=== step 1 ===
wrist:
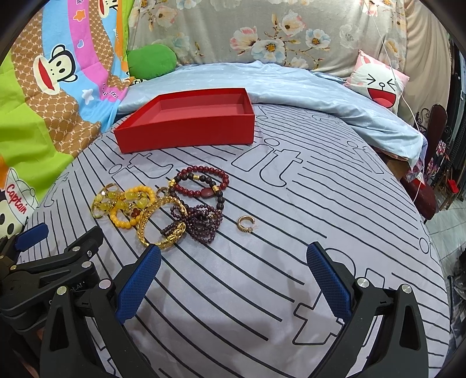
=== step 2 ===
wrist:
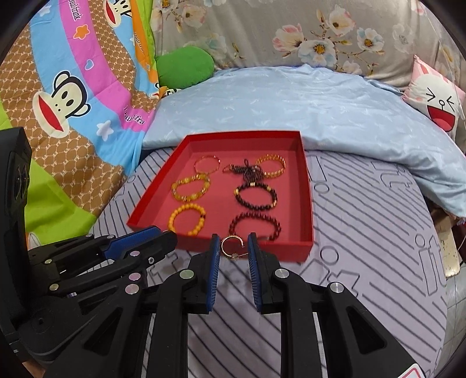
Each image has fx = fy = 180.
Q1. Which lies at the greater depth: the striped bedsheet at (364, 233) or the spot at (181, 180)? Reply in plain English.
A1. The farther one is the spot at (181, 180).

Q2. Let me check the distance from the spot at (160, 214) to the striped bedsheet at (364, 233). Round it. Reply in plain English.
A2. About 32 cm apart.

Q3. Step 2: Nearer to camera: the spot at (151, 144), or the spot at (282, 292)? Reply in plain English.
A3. That's the spot at (282, 292).

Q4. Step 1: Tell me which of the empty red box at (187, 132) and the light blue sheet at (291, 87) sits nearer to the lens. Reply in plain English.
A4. The closer one is the empty red box.

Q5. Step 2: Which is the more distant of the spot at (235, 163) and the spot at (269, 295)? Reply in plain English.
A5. Looks like the spot at (235, 163).

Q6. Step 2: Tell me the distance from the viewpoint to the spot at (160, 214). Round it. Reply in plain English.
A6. About 29 cm from the camera.

